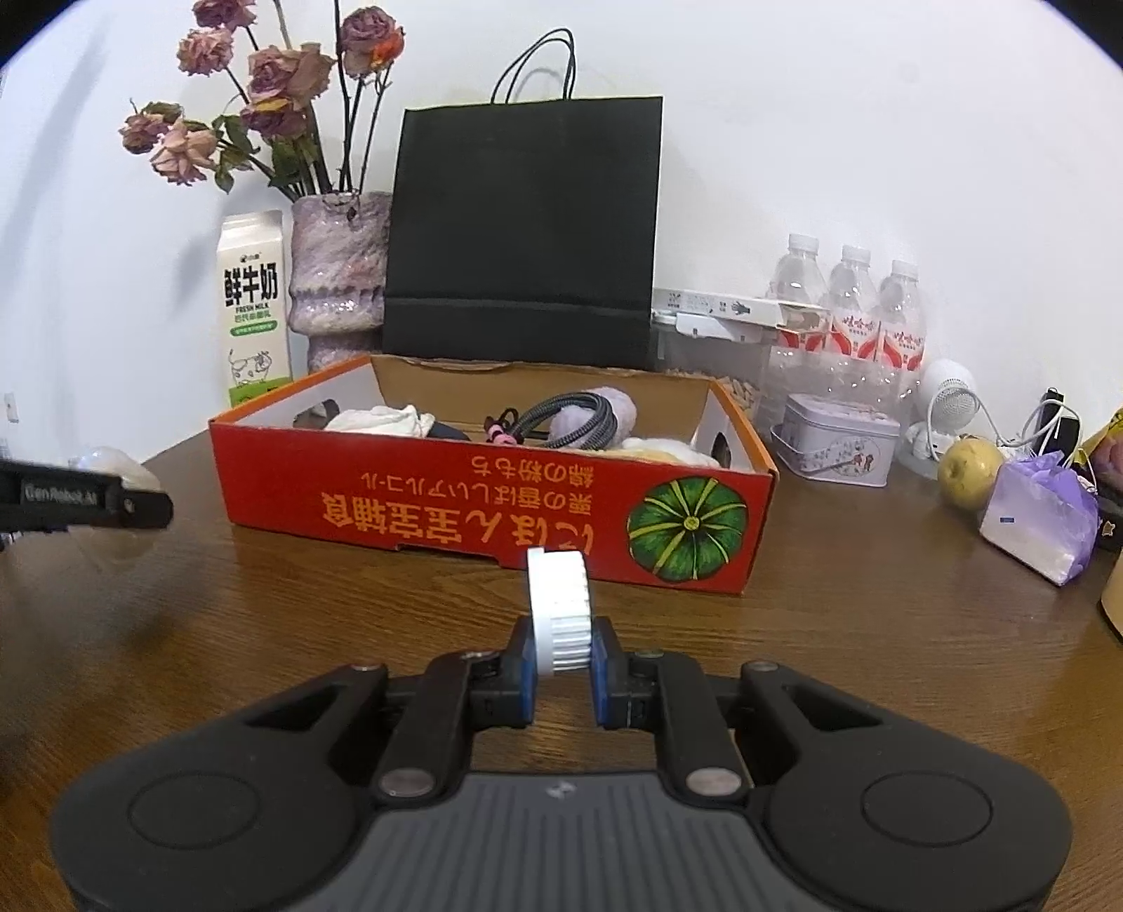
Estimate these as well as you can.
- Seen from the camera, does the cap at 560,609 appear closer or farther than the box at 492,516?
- closer
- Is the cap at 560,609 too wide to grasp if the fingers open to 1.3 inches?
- no
